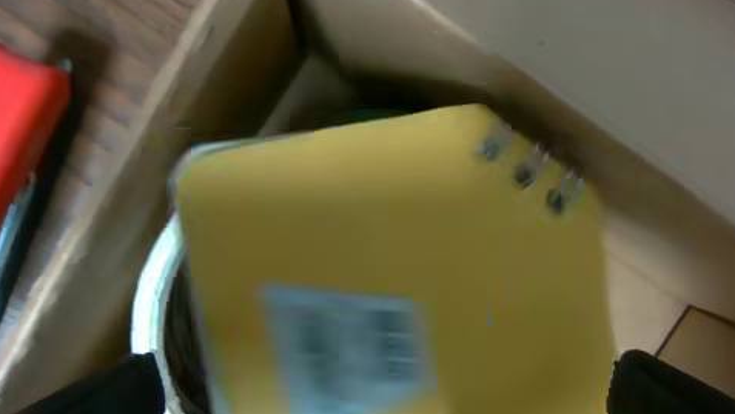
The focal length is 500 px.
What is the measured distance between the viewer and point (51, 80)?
149 mm

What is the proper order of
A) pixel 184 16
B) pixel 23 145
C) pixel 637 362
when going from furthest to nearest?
pixel 184 16, pixel 23 145, pixel 637 362

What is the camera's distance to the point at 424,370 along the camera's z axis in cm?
9.1

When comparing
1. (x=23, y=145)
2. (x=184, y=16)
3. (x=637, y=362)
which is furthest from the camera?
(x=184, y=16)

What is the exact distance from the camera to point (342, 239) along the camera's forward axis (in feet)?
0.295

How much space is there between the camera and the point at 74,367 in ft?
0.407

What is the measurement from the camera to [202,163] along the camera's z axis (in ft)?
0.292

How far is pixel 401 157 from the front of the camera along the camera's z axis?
92 mm

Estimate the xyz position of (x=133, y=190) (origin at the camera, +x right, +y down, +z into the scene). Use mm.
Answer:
(-43, -3, 94)

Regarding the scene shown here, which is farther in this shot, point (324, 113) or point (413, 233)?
point (324, 113)

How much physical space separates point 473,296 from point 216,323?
0.152 ft

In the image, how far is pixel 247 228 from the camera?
0.292ft

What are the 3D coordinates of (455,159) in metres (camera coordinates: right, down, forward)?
(0.016, -0.009, 0.093)

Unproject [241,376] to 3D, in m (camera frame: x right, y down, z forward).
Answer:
(-0.022, 0.030, 0.089)

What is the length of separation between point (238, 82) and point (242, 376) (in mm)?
64

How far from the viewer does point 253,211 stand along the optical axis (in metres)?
0.089

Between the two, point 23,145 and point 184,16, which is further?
point 184,16

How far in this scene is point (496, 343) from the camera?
0.093 metres

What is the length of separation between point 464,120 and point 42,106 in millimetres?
126

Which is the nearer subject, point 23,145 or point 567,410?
point 567,410

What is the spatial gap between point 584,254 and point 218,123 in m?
0.086

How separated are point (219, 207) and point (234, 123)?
0.177 ft

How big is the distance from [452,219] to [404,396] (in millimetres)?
33
